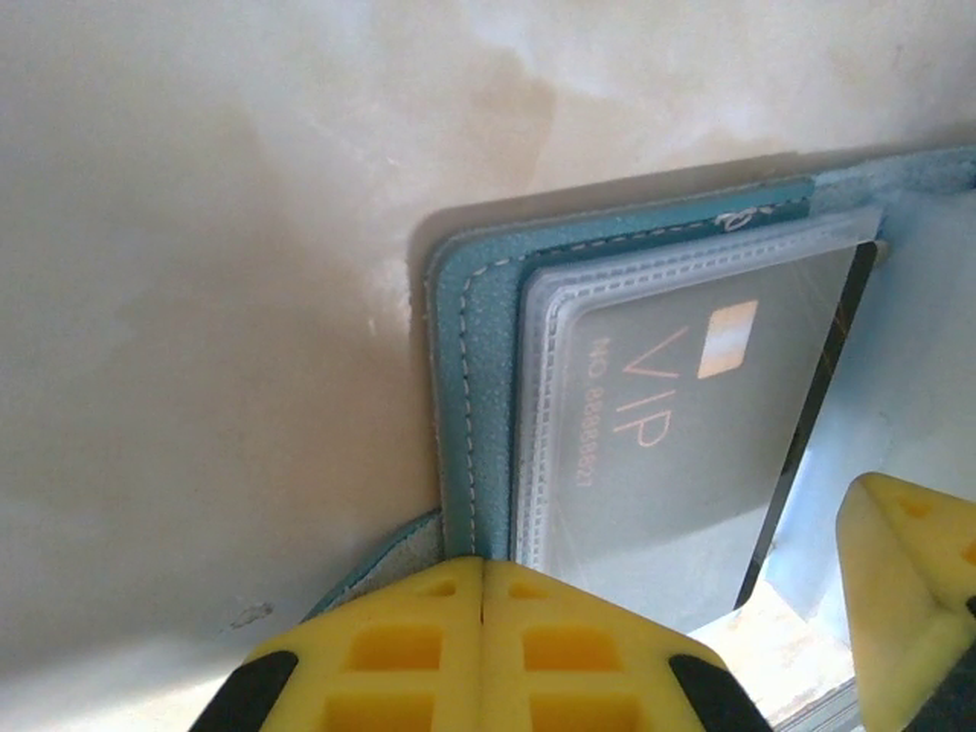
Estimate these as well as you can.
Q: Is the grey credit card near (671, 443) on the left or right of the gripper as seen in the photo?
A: right
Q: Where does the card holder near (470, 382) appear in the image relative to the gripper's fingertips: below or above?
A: above
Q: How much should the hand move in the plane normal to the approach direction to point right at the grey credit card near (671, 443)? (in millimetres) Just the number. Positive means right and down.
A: (28, -22)
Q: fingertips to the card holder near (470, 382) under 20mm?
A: no
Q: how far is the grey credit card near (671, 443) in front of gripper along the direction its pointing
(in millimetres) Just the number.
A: 8
